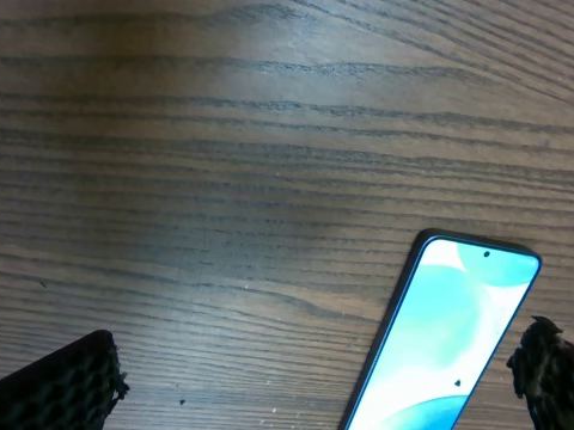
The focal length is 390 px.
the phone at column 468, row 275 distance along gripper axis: 0.099 m
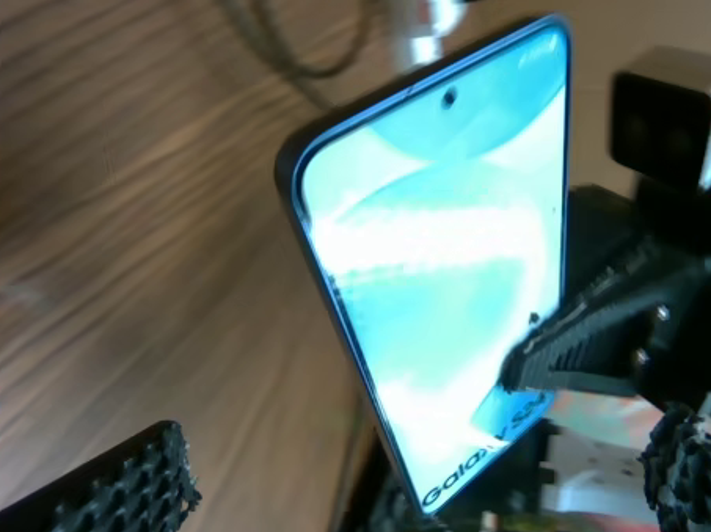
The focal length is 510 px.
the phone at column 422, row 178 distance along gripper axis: 0.033 m
